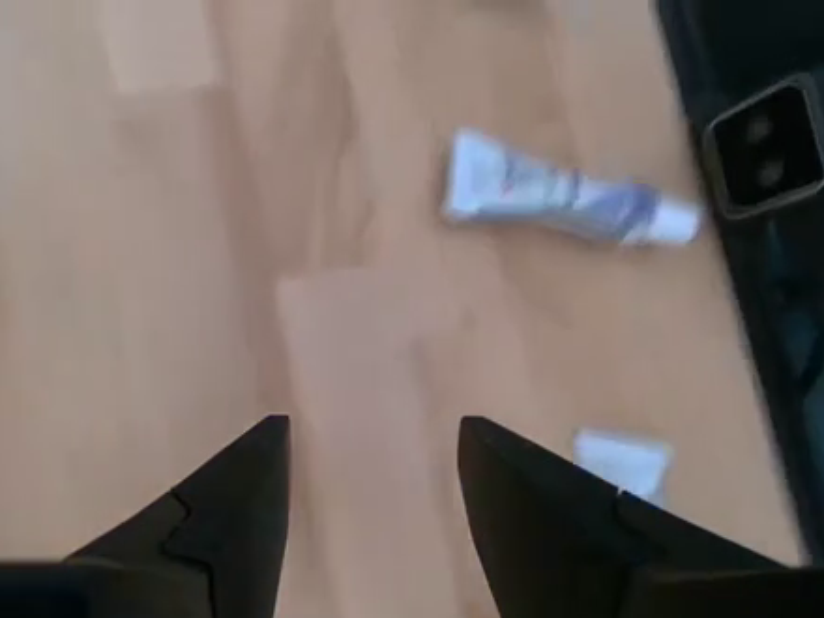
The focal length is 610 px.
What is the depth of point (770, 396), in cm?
25.7
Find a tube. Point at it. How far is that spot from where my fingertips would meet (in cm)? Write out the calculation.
Where the fingertips would meet: at (379, 449), depth: about 11.0 cm
Tube: at (572, 197), depth: about 23.1 cm
Forward = object depth - fingertip depth = 23.1 - 11.0 = 12.1 cm
Right of the fingertips: about 8.5 cm
Down from the fingertips: about -7.5 cm
Distance = sqrt(forward^2 + right^2 + down^2) = sqrt(12.1^2 + 8.5^2 + (-7.5)^2) = 16.6 cm
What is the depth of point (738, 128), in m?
0.24
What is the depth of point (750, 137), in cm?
23.8
